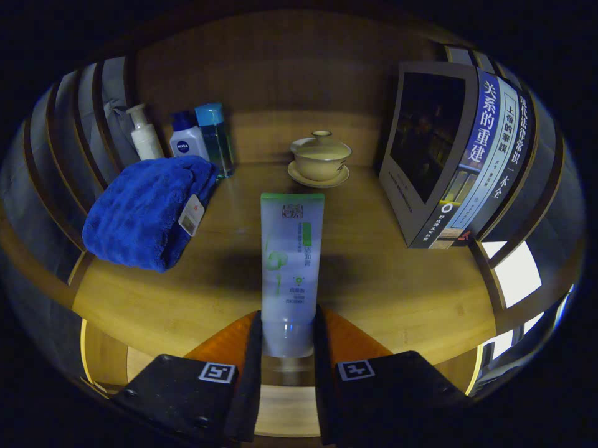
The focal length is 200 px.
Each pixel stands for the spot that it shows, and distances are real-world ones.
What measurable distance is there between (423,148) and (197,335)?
1.026 feet

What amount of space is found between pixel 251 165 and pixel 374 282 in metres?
0.317

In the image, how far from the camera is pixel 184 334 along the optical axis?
143mm

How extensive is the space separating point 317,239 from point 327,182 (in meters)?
0.203

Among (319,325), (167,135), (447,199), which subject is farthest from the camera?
(167,135)

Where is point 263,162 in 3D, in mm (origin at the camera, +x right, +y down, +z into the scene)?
(-69, -138, 379)

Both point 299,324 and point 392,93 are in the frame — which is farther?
point 392,93

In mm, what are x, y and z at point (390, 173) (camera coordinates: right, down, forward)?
(135, -86, 271)

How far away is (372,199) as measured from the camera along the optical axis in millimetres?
294

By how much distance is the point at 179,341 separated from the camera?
13.7 centimetres

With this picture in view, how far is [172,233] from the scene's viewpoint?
0.198 metres

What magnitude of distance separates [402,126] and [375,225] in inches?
6.20

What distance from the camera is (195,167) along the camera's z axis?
24.5cm

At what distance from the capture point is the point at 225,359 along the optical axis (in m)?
0.070

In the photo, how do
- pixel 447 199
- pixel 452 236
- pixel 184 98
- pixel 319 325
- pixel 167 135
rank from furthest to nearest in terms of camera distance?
pixel 167 135 > pixel 184 98 > pixel 452 236 > pixel 447 199 > pixel 319 325

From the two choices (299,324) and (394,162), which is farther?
(394,162)

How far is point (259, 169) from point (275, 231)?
27.2cm

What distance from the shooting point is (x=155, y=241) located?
0.568 ft

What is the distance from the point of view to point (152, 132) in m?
0.266

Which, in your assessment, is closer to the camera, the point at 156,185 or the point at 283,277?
the point at 283,277

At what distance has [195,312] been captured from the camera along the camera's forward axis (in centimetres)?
16.3

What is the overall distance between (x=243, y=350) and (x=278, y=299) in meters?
0.045

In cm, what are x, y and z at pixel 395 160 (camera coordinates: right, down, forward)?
(13.5, -10.2, 24.9)
